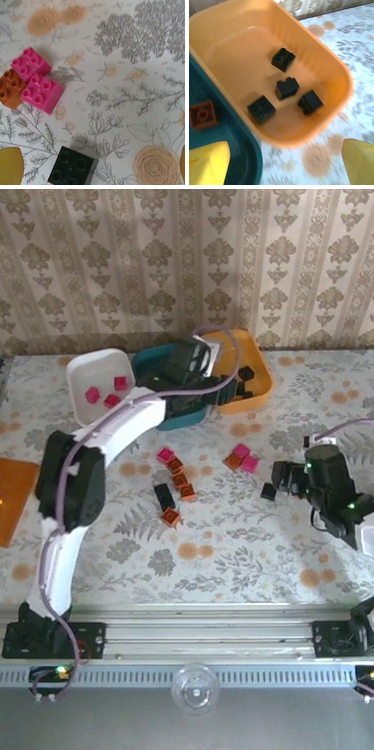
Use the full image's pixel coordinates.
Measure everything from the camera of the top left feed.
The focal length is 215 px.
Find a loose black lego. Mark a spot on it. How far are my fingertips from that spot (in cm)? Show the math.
Where the fingertips would meet: at (102, 157), depth ≈ 9.3 cm
Loose black lego: at (73, 170), depth ≈ 17.9 cm
Forward = object depth − fingertip depth = 17.9 − 9.3 = 8.6 cm
Right of the fingertips ≈ -2.3 cm
Down from the fingertips ≈ 4.4 cm
Straight-line distance = √(forward² + right² + down²) = √(8.6² + (-2.3)² + 4.4²) = 9.9 cm
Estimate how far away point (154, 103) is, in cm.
20.8
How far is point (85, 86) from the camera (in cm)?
23.1
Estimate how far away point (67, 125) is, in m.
0.217
